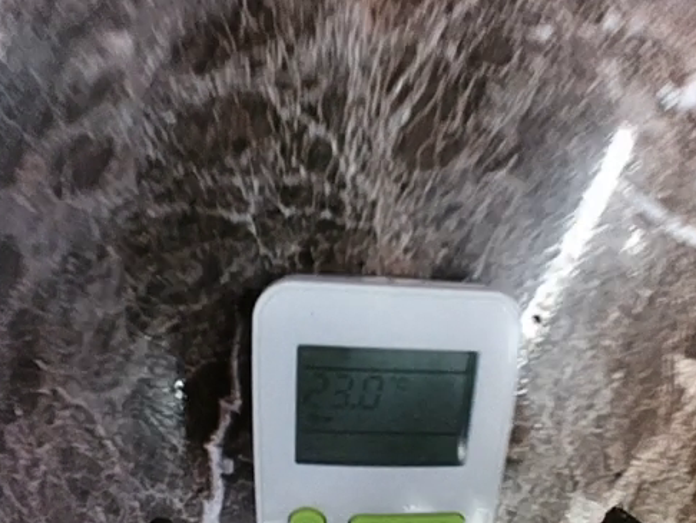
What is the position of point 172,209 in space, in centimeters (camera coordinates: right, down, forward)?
(-4.0, -1.2, 10.6)

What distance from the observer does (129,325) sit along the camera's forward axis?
0.109m

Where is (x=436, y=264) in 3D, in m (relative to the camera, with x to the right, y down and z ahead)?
(0.020, 0.001, 0.109)

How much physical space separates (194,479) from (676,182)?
0.485 feet

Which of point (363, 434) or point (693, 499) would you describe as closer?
point (363, 434)

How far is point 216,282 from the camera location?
10.8 centimetres

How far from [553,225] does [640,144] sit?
3.4 cm

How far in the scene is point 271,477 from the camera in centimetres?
9.6

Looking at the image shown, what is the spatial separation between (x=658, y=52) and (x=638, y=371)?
87 mm

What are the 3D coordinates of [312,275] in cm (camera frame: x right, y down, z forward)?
(-0.8, 0.3, 10.8)

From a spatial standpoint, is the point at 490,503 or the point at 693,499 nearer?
the point at 490,503

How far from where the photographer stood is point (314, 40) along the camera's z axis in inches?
4.05

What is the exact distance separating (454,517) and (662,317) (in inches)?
2.99

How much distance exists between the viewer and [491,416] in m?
0.095

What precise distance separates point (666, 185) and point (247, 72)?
10.8cm

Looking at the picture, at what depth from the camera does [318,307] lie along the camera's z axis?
0.307 ft

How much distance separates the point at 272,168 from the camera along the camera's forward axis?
4.17 inches

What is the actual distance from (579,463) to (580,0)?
0.123 m

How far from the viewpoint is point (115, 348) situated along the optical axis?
109 millimetres

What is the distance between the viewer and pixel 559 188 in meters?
0.108
